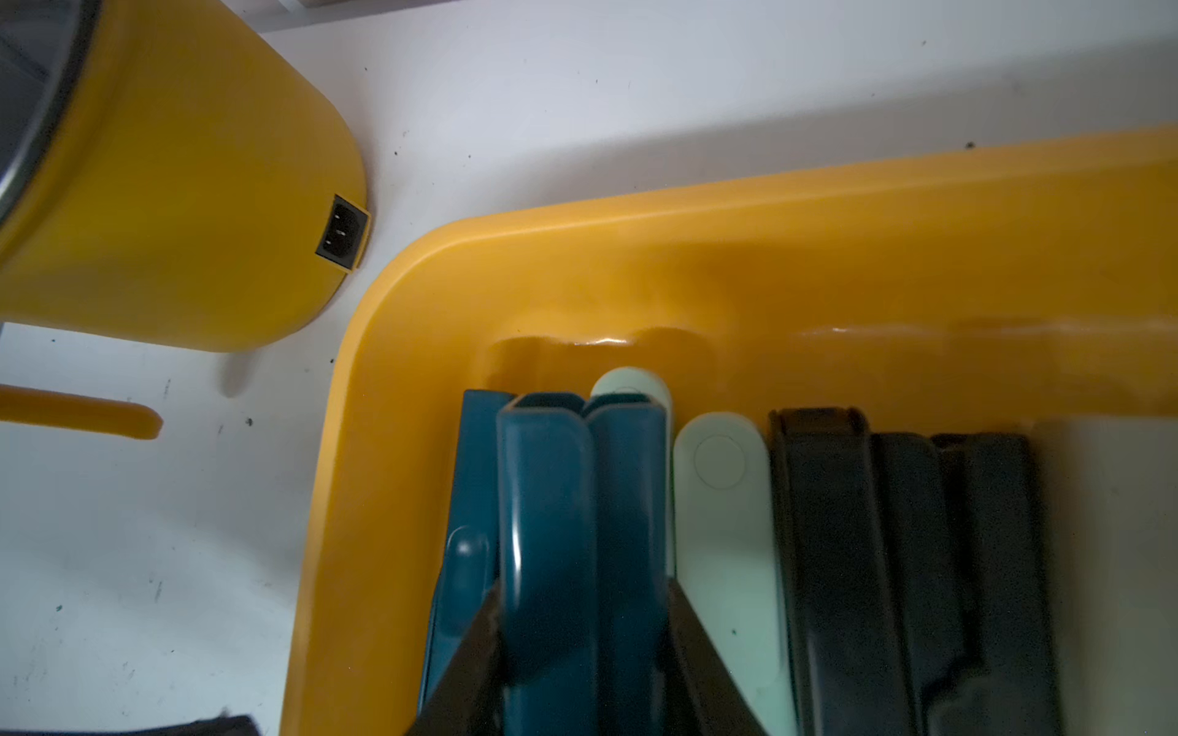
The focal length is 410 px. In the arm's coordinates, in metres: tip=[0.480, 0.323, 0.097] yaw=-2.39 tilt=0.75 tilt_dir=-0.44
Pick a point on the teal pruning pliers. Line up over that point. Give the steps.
Teal pruning pliers: at (573, 509)
Spot straight below the gripper: (588, 598)
Offset right in the image ≈ 0.008 m (measured parallel to the ground, though from here the point appears left of the landing spot)
Offset up in the image ≈ 0.021 m
Image right, in the arm's axes = (cos(yaw), sin(yaw)) = (cos(-2.39), sin(-2.39)) = (-0.731, -0.683)
Image up, in the arm's axes = (-sin(yaw), cos(yaw)) = (0.683, -0.731)
Move = offset right × image right + offset up × image up = 0.008 × (-0.731, -0.683) + 0.021 × (0.683, -0.731) = (0.008, -0.021) m
New position = tip + move = (0.480, 0.323) + (0.008, -0.021) = (0.488, 0.302) m
Length of the move = √(0.008² + (-0.021)²) = 0.022 m
Lined up already (within 0.02 m)? 0.022 ≥ 0.02, so no
